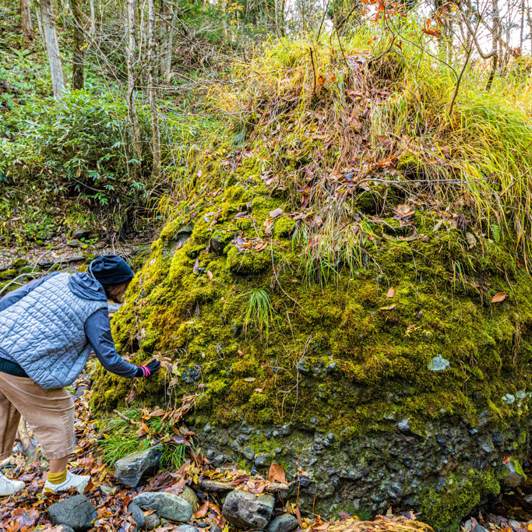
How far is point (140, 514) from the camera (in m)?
2.537
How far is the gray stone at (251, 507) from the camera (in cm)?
255.1
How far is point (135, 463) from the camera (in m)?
2.803
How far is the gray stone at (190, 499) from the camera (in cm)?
271.1
